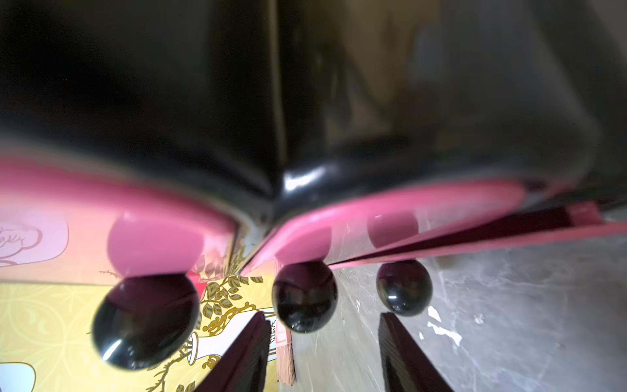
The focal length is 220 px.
The knob located at column 147, row 315 is the target. How far do I shift sideways and vertically to align (centimetres)? Number only. Use signs: + is right and up.
(-6.2, 1.9)
